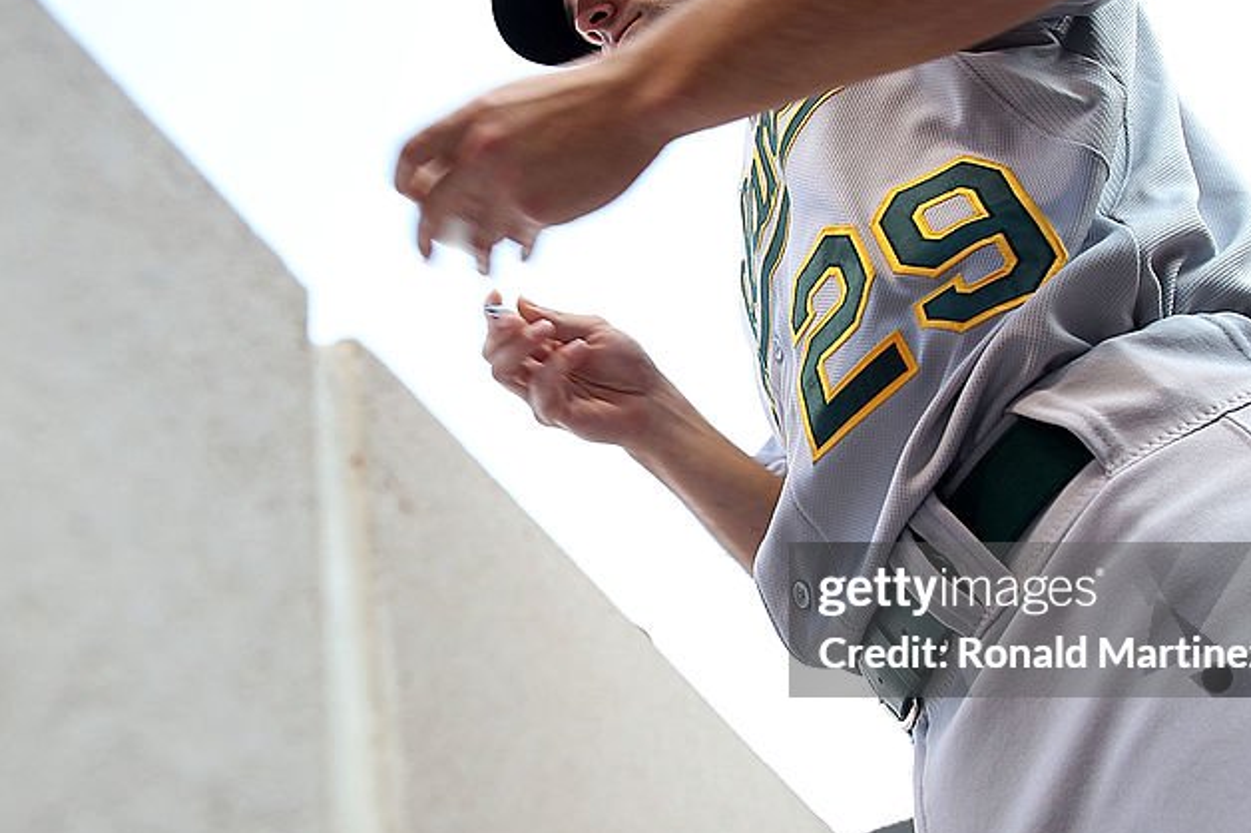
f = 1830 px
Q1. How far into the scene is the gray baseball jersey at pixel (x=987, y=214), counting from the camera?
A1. Roughly 44.0in.

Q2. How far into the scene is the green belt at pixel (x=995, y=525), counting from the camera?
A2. Roughly 41.5in.

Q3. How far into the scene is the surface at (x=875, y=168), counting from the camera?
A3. Roughly 47.1in.

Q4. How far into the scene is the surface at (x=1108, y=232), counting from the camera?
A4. Roughly 43.4in.

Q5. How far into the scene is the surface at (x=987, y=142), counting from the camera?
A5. Roughly 45.2in.

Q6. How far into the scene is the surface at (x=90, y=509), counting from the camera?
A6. Roughly 21.6in.

